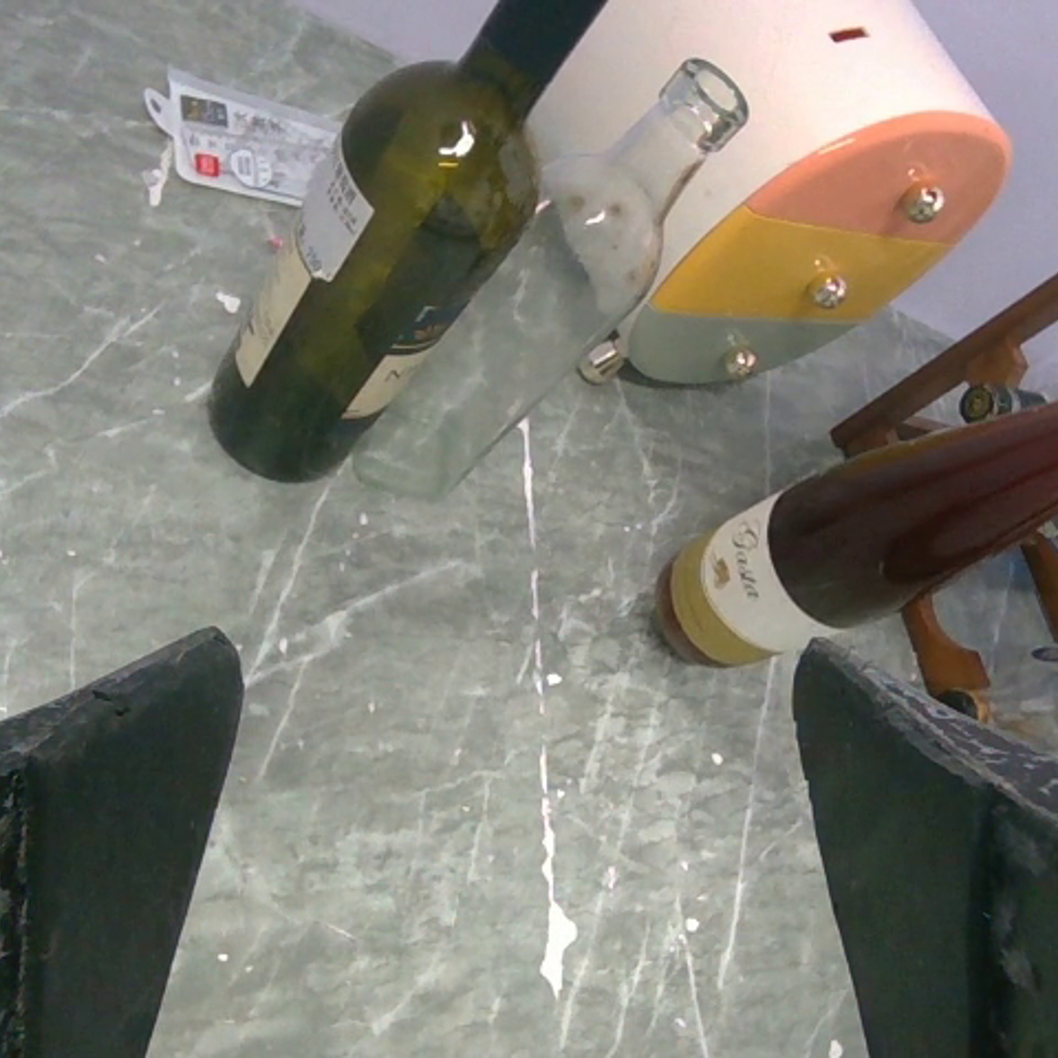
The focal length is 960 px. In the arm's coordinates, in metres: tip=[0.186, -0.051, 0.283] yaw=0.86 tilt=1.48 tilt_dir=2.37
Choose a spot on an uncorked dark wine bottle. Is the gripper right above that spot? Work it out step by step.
Uncorked dark wine bottle: pixel (869, 530)
Spot straight below the gripper: (119, 924)
Offset right in the image ≈ 0.236 m
Offset up in the image ≈ 0.161 m
Image right, in the arm's axes = (cos(yaw), sin(yaw)) = (cos(0.86), sin(0.86)) = (0.652, 0.758)
Image up, in the arm's axes = (-sin(yaw), cos(yaw)) = (-0.758, 0.652)
Move = offset right * image right + offset up * image up = 0.236 * (0.652, 0.758) + 0.161 * (-0.758, 0.652) = (0.032, 0.284) m
Goal = tip + move = (0.186, -0.051) + (0.032, 0.284) = (0.218, 0.233) m
Distance to move = sqrt(0.032^2 + 0.284^2) = 0.286 m
Lined up (within 0.02 m)? 0.286 >= 0.02, so no
